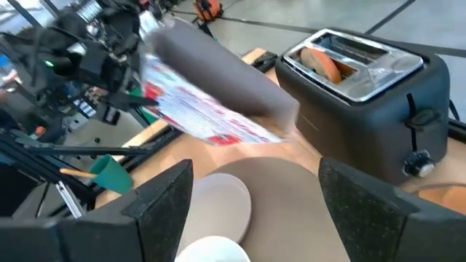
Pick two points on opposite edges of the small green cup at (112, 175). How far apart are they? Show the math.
Actual size: about 6.8 cm
Edge pixels: (102, 186), (121, 167)
Apparent size = sqrt((121 - 102)^2 + (186 - 167)^2) = 27 px
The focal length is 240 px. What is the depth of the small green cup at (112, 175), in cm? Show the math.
Distance from the camera = focal length * actual size / apparent size = 240 * 6.8 / 27 = 60.4 cm
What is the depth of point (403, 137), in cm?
28.1
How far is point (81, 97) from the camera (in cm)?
185.6
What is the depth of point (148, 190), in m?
0.073
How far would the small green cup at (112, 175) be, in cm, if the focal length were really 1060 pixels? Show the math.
Distance from the camera = focal length * actual size / apparent size = 1060 * 6.8 / 27 = 267.0 cm
